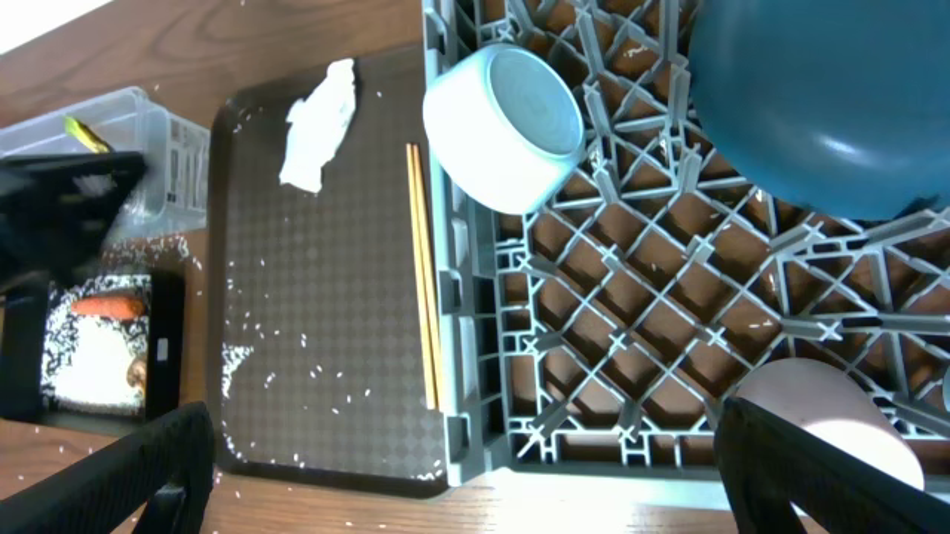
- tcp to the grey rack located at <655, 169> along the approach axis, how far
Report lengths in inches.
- The remaining forward travel before the fingers are even with the grey rack located at <655, 169> is 11.4 inches.
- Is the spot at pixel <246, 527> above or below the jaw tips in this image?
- In the image, the spot at pixel <246, 527> is below the jaw tips.
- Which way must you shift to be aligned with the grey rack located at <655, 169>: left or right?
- Aligning the TCP with the grey rack located at <655, 169> requires a shift to the right.
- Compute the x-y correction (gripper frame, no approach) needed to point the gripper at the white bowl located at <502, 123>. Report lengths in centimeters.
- Aligning the claw with the white bowl located at <502, 123> in the tool frame takes 1.8 centimeters right and 2.8 centimeters up.
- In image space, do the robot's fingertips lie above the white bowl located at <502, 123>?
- No.
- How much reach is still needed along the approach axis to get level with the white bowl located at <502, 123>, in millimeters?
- Only counting the approach direction, the white bowl located at <502, 123> is forward of the fingertip plane by 228 millimeters.
